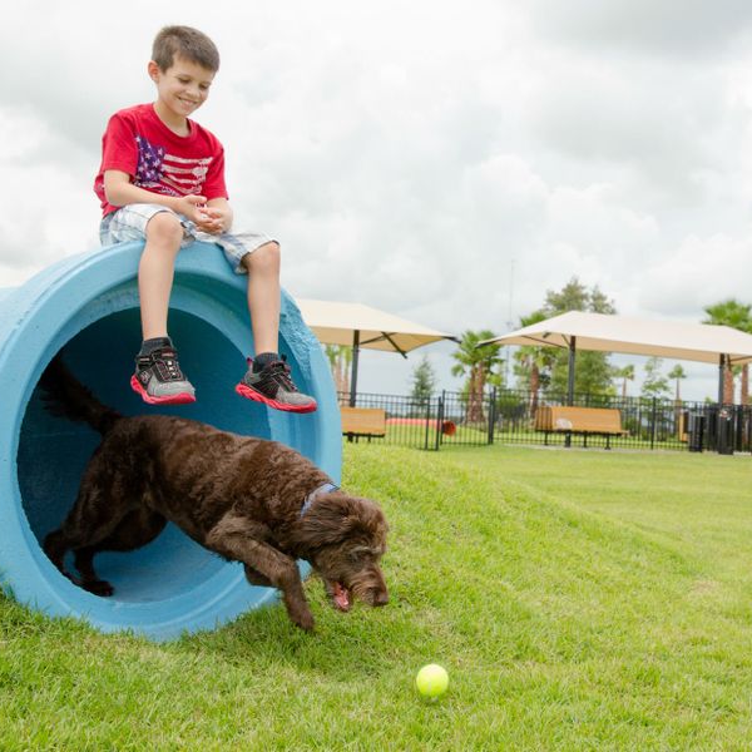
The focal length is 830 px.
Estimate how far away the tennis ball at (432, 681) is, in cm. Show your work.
Opposite edges: (432, 663), (432, 699)
Physical size ~ 15.5 cm
Apparent size = 699 - 663 = 36 px
Depth = focal length * physical size / apparent size = 830 * 15.5 / 36 = 357.4 cm
